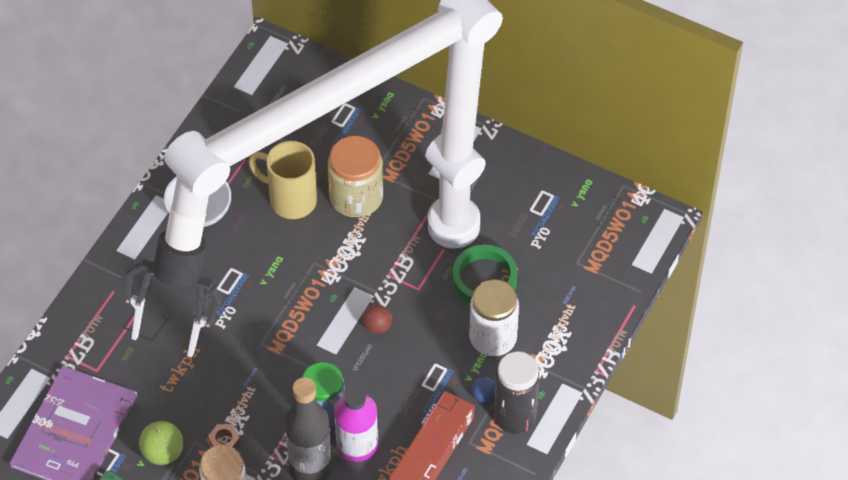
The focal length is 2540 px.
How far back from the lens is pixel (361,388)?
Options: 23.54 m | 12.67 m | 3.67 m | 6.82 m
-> 3.67 m
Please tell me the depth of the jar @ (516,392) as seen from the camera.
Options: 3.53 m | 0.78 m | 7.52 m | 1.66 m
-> 3.53 m
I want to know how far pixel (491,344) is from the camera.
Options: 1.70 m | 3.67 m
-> 3.67 m
